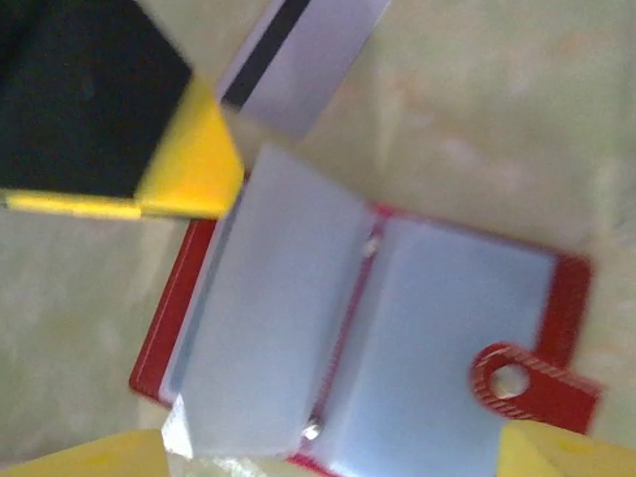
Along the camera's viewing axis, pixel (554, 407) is 6.0 inches out.
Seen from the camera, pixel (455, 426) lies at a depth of 6.3 inches.
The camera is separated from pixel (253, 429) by 6.4 inches.
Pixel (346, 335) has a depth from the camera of 7.3 inches.
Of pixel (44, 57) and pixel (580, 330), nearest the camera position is pixel (44, 57).
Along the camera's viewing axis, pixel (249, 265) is 6.0 inches out.
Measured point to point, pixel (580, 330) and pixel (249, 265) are 4.5 inches apart.
